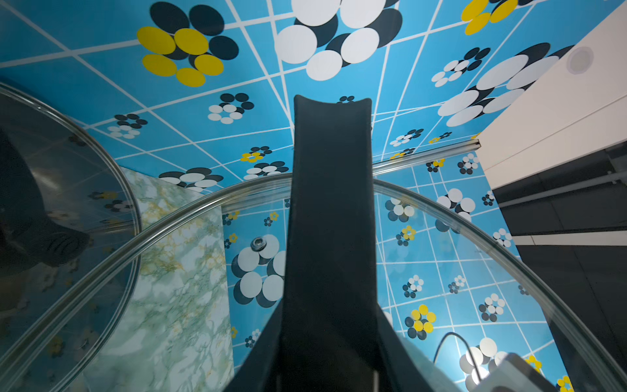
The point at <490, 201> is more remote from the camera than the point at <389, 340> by 662 mm.
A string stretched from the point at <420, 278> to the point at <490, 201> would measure 338 mm.
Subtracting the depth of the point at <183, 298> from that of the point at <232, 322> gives 197 mm.
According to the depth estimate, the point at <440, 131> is 649 mm from the camera.
